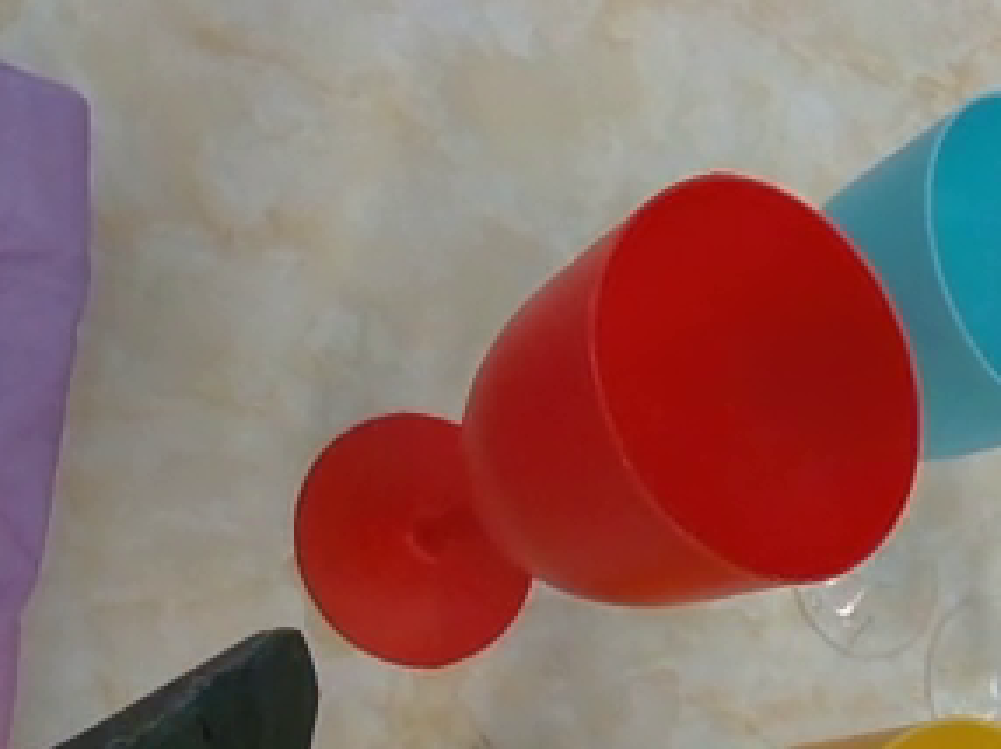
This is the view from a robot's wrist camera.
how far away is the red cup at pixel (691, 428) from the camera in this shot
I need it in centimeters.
32.7 centimeters.

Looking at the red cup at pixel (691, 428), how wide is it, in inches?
2.7 inches.

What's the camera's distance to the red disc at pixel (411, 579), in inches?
15.4 inches.

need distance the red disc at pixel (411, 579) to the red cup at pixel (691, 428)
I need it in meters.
0.109 meters.

